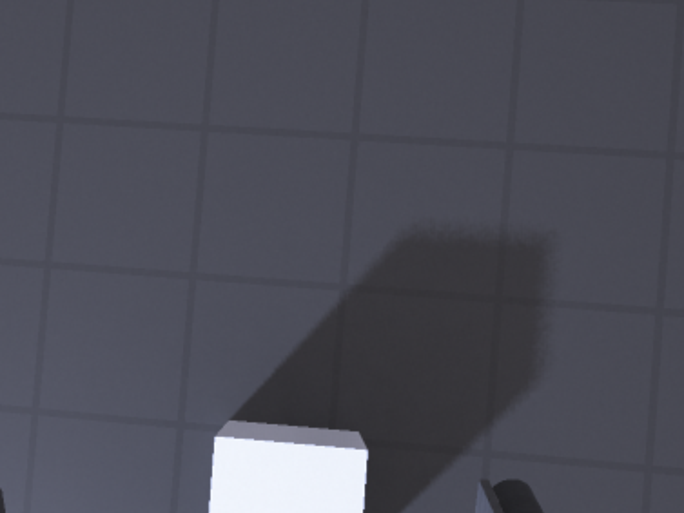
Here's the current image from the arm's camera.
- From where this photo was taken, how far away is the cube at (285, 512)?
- roughly 21.3 centimetres
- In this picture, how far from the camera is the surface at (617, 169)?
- roughly 26.3 centimetres
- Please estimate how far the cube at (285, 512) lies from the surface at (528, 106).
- roughly 13.7 centimetres
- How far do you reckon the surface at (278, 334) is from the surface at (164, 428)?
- roughly 4.5 centimetres
